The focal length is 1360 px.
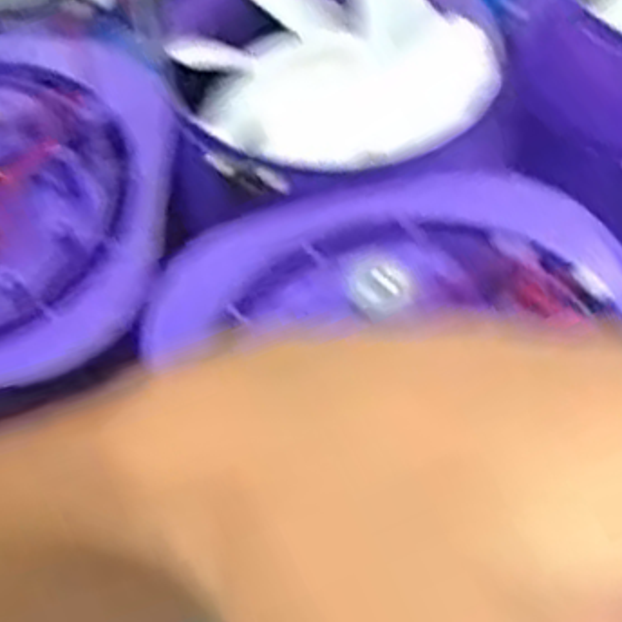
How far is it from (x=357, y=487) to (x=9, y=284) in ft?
0.884

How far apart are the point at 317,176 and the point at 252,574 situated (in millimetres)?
255

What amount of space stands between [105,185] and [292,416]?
0.256 meters

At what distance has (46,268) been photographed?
16.49 inches

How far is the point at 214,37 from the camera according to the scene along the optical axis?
1.620 ft

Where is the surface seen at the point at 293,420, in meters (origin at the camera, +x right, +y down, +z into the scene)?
(-0.002, 0.015, 0.182)

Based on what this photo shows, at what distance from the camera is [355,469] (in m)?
0.172

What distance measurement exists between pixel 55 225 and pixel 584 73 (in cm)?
18.8

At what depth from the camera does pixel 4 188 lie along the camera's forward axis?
44.0cm

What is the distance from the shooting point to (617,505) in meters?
0.149

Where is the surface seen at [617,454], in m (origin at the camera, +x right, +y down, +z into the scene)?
(0.035, 0.016, 0.155)

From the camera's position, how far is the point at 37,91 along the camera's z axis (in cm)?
45.2

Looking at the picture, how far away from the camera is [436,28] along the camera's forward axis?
0.478 metres

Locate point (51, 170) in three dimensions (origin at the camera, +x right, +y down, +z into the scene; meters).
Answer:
(-0.084, -0.045, 0.434)

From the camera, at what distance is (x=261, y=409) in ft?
0.617

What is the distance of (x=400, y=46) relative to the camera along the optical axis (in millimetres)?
480
